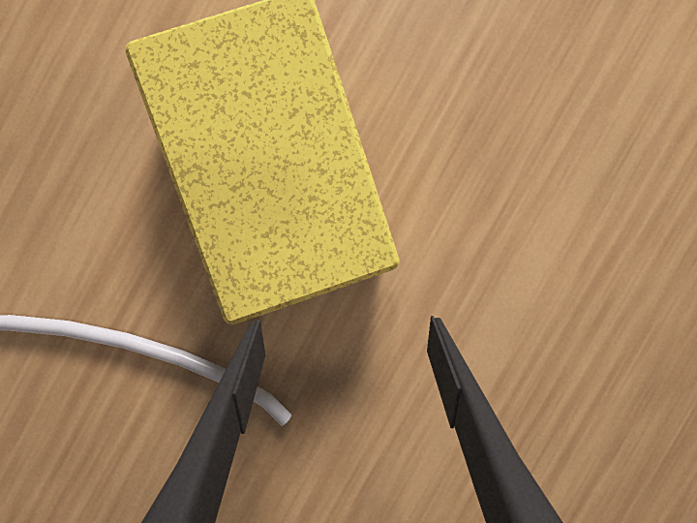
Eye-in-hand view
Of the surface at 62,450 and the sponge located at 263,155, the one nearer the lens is the sponge located at 263,155.
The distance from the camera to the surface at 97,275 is 16.9cm.
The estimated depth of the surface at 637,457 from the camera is 19.0cm.
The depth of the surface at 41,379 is 17.0cm.
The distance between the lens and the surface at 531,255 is 18.0cm.
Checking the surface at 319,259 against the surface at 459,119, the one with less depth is the surface at 319,259.
